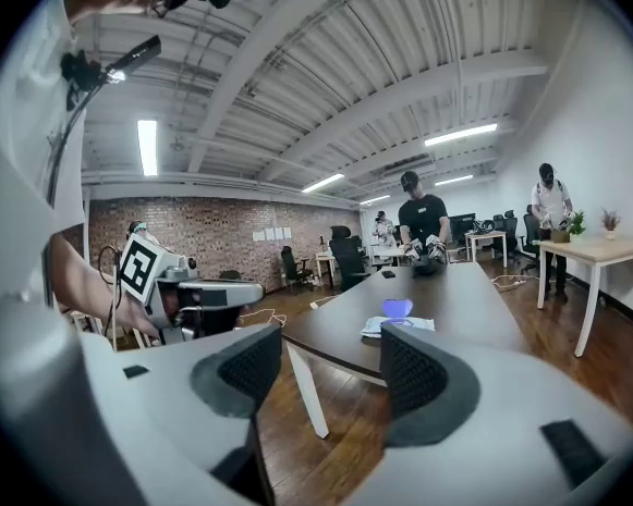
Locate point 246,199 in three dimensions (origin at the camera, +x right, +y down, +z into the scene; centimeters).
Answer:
(-177.2, -133.0, 388.3)

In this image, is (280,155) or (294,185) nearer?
(280,155)

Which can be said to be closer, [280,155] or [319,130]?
[319,130]

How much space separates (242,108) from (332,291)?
3.777 m

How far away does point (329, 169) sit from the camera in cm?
417.7

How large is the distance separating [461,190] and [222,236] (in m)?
7.271

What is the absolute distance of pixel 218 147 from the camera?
96.57 inches

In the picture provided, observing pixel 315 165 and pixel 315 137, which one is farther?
pixel 315 165

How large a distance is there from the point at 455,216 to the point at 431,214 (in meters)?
5.216

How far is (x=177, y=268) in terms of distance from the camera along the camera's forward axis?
0.612ft

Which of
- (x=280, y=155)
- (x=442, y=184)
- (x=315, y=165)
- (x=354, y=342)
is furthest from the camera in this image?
(x=442, y=184)

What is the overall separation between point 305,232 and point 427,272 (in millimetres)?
4465

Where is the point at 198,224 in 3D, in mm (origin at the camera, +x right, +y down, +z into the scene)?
(-2491, -571, 3065)

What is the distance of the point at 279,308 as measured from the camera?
3113 millimetres

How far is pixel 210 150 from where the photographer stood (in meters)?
2.476

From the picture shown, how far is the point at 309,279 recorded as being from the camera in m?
4.672

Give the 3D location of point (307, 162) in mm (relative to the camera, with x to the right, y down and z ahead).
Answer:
(-233, -2200, 3679)

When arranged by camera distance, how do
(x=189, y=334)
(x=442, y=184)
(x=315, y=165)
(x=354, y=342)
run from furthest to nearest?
(x=442, y=184)
(x=315, y=165)
(x=354, y=342)
(x=189, y=334)

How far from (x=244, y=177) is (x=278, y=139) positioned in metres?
1.753

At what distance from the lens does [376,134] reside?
2667 mm

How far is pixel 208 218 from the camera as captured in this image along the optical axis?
321.9 cm

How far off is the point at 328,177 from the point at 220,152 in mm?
2258

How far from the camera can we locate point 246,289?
200mm
